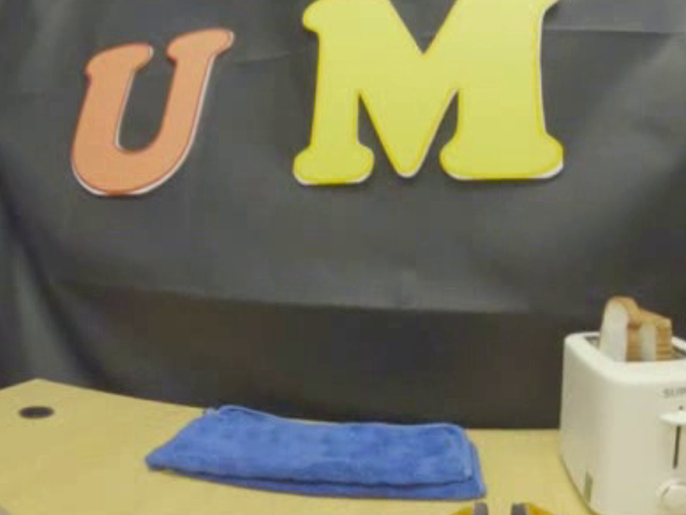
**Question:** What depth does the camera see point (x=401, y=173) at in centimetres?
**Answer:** 66.9 cm

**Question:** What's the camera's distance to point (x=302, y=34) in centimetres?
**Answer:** 74.8 cm

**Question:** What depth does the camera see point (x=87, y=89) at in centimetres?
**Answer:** 90.4 cm

